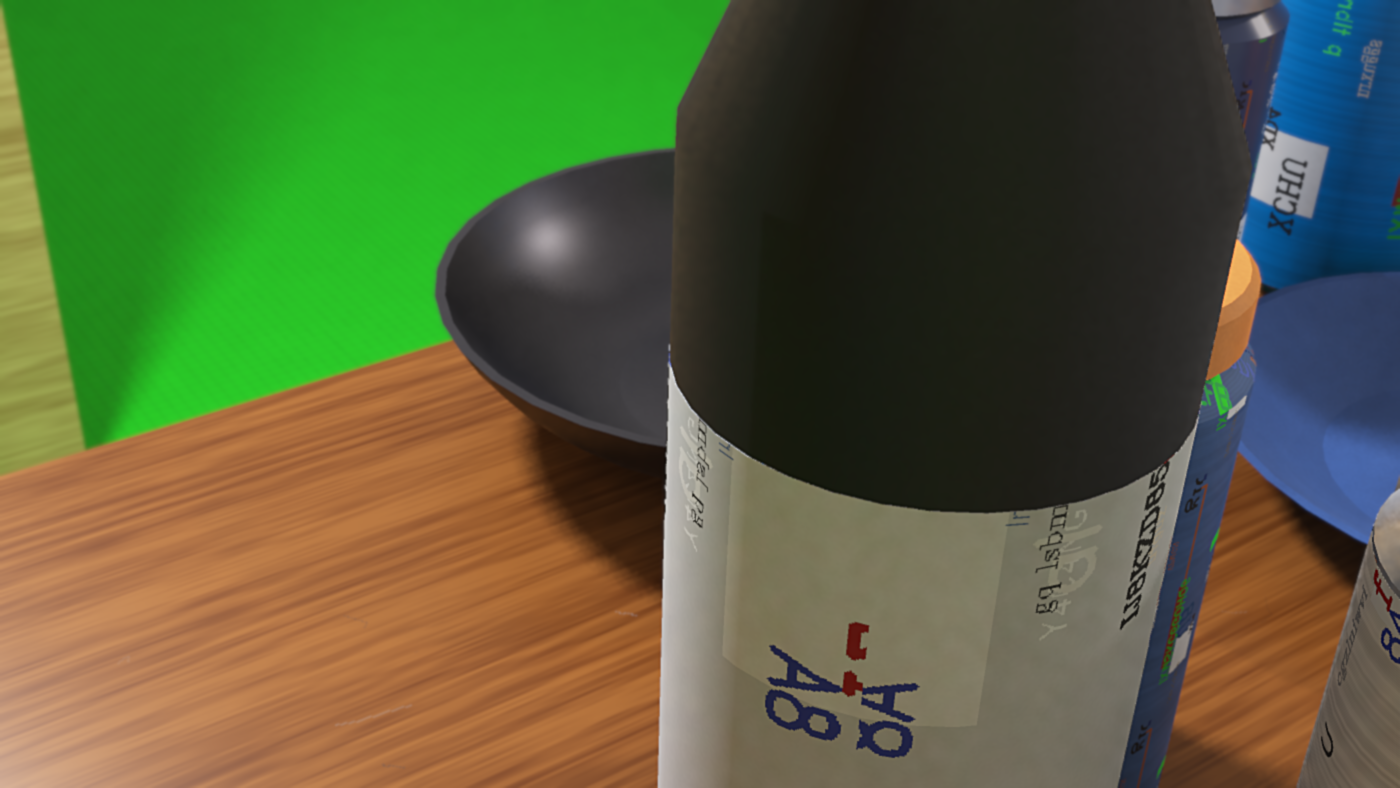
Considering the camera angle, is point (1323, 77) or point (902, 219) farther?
point (1323, 77)

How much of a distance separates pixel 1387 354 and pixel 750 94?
1.263 feet

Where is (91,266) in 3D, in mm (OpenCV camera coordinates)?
(-785, -165, 2250)

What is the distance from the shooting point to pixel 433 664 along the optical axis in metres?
0.417

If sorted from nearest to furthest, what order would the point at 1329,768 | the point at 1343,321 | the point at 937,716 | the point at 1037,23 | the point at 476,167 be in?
the point at 1037,23 → the point at 937,716 → the point at 1329,768 → the point at 1343,321 → the point at 476,167

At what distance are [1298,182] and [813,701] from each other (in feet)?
1.244

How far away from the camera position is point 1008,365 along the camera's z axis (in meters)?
0.208

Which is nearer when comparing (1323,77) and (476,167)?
(1323,77)

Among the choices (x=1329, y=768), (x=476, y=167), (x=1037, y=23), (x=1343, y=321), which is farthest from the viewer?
(x=476, y=167)

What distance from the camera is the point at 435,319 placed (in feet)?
7.094

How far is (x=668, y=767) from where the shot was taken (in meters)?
0.280

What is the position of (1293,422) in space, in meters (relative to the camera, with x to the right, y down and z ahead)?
(0.172, 0.008, 0.504)

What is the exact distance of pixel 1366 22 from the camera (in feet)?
1.723

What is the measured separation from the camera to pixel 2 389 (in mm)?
1743

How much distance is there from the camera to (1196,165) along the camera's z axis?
208mm

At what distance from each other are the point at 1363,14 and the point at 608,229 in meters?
0.240

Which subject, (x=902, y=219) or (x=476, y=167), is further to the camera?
(x=476, y=167)

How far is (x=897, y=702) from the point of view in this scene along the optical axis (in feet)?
0.779

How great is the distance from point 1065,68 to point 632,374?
0.333 metres

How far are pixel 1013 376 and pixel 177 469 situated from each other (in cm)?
32.8

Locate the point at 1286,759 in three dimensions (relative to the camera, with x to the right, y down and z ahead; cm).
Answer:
(13.4, 8.4, 39.9)

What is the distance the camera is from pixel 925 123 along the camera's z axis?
199 mm

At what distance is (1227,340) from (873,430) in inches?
4.72
